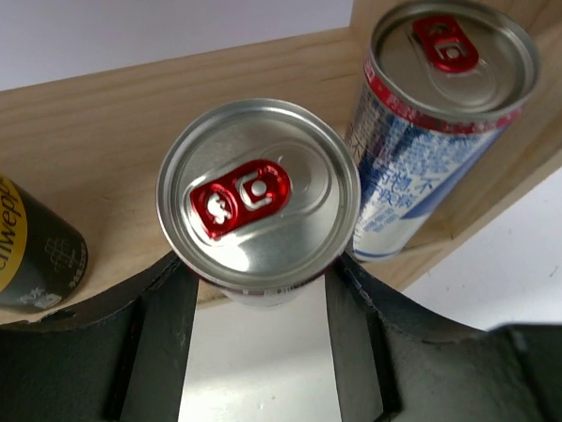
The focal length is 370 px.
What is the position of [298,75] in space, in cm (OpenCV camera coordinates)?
(1.4, -10.5, 28.4)

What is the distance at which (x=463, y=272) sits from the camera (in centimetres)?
43.4

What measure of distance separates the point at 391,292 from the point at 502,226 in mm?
440

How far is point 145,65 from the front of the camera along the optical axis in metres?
0.291

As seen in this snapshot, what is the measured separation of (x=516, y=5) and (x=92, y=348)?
0.584 ft

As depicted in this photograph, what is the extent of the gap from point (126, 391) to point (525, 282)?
479 millimetres

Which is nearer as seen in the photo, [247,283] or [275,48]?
[247,283]

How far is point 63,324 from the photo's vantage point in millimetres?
67

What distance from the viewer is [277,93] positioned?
10.89 inches

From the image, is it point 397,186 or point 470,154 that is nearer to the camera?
point 470,154

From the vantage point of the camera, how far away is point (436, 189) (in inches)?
5.37

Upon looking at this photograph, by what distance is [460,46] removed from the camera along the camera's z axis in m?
0.112

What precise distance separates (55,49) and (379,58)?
1.340ft

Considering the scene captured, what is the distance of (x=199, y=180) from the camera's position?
0.099 m

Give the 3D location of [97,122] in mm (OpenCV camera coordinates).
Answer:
(-135, -65, 267)

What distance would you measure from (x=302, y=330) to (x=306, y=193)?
0.341 meters

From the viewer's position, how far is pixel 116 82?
0.283 meters

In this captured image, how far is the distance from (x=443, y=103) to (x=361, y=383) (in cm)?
7.9

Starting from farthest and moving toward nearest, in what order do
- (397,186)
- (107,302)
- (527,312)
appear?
(527,312) > (397,186) > (107,302)

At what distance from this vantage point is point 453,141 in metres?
0.109

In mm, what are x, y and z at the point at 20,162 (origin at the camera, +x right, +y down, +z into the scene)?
(-182, -34, 253)

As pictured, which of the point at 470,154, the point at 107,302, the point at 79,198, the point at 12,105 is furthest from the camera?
the point at 12,105
